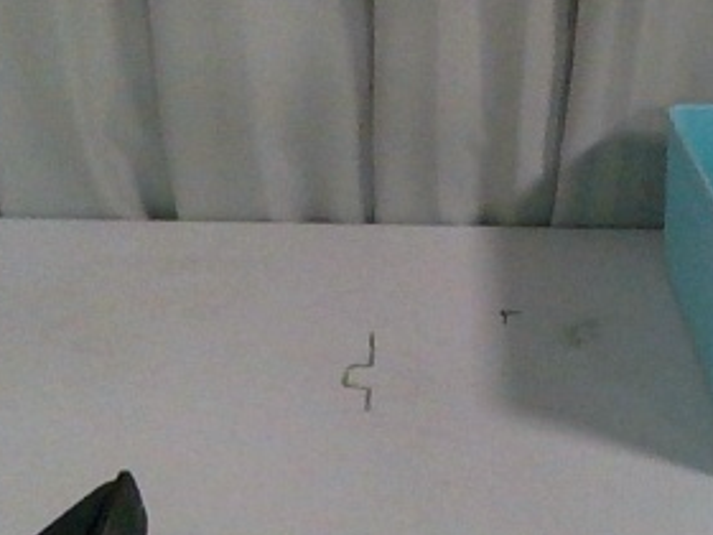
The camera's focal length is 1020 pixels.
Question: Estimate how far from the lens the spot at pixel 650,233 is.
Answer: 670 millimeters

Question: What depth would a depth sensor at the camera report for the white desk at 146,391?
Answer: 549 millimeters

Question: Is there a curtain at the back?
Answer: Yes, a pale one.

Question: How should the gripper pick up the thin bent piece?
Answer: Close the fingertips gently across one of its straight sections, close to the table surface.

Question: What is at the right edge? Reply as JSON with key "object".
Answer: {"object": "light blue box or bin"}

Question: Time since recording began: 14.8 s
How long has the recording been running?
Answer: The recording has been running for 14.8 s.

